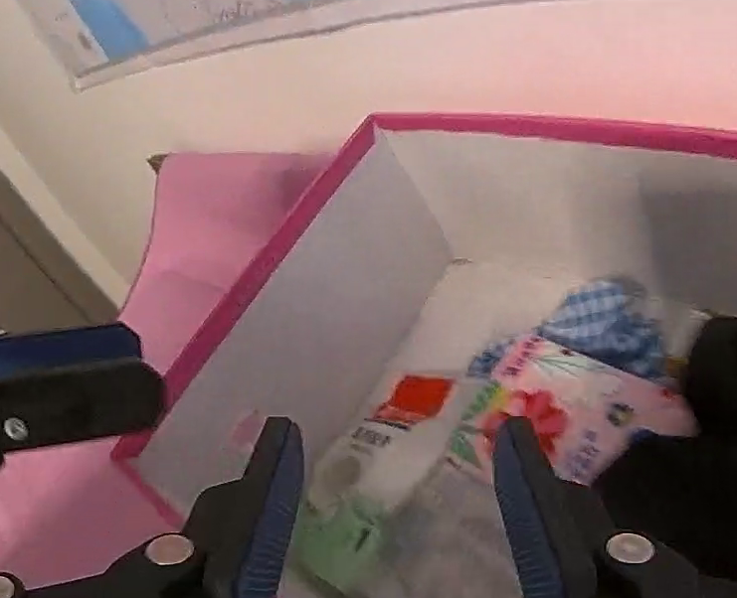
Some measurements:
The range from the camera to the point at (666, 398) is 17 cm.
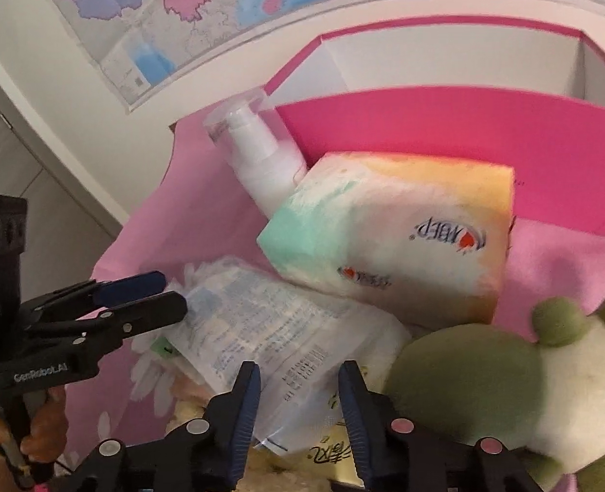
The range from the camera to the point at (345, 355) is 12 cm.
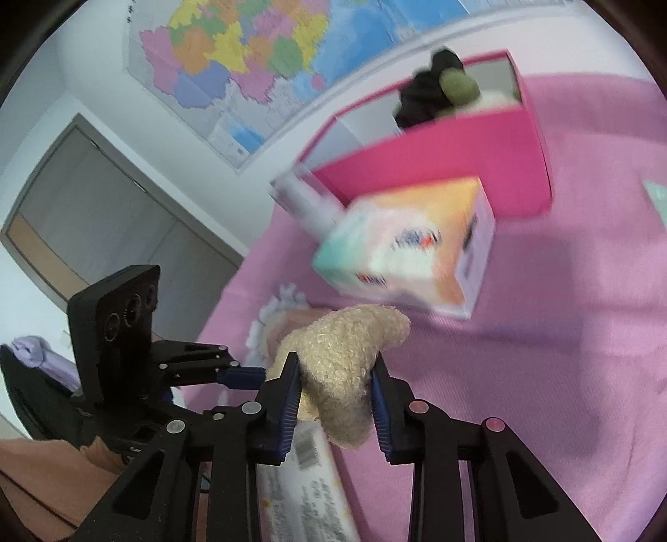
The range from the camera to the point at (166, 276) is 118 cm.
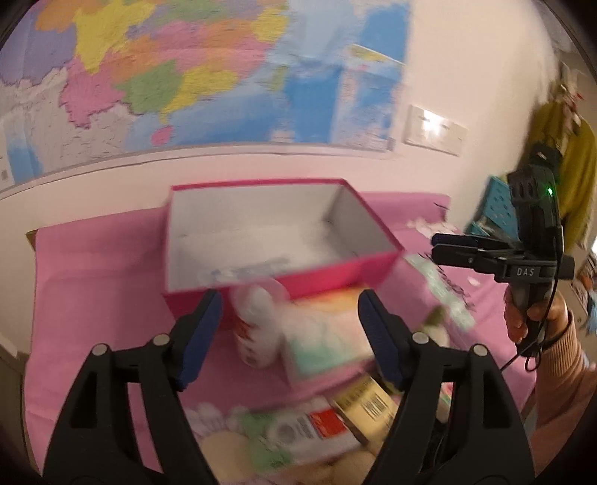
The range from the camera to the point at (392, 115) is 36 cm.
